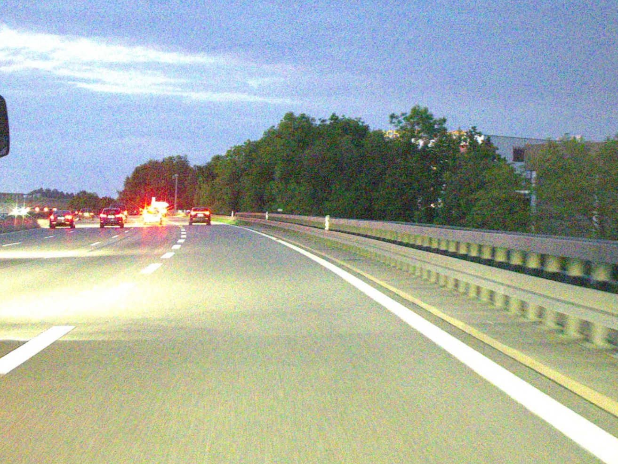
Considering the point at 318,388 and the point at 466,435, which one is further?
the point at 318,388

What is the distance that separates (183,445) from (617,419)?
320cm

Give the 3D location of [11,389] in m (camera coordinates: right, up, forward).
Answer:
(-2.44, -1.28, 13.16)

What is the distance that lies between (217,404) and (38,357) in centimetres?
442

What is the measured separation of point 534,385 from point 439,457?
397cm

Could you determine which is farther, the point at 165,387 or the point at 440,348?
the point at 440,348

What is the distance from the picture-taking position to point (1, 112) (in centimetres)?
1635

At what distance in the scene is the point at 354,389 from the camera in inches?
522

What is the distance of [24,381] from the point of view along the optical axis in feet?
45.0

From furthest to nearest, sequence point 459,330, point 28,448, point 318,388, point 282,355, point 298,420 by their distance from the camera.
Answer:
point 459,330, point 282,355, point 318,388, point 298,420, point 28,448

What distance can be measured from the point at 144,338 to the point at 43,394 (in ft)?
17.1

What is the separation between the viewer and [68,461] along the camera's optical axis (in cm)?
942

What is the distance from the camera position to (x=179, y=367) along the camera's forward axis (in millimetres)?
14824

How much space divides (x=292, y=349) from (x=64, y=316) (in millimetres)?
5616

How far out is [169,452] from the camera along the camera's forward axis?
32.1 feet

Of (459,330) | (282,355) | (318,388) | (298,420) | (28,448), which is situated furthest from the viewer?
(459,330)

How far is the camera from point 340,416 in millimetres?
11409

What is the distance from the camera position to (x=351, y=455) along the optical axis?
31.7 feet

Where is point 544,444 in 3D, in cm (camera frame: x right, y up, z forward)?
(147, -132, 1010)

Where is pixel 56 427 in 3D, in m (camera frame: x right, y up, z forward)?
(-1.71, -1.31, 10.88)

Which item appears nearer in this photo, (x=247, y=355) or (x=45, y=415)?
(x=45, y=415)

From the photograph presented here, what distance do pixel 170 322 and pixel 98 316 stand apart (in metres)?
1.44

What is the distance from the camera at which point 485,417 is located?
37.4 ft
